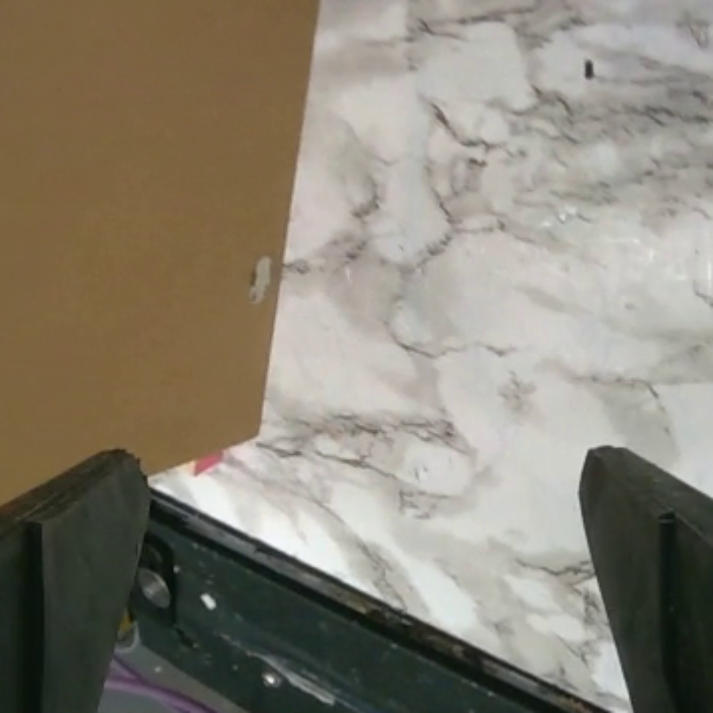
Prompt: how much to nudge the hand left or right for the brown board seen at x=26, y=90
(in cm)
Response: left 10 centimeters

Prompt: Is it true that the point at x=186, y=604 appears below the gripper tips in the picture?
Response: yes

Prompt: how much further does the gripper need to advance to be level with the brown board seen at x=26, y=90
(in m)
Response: 0.12 meters

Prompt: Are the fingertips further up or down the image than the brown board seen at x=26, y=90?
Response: down

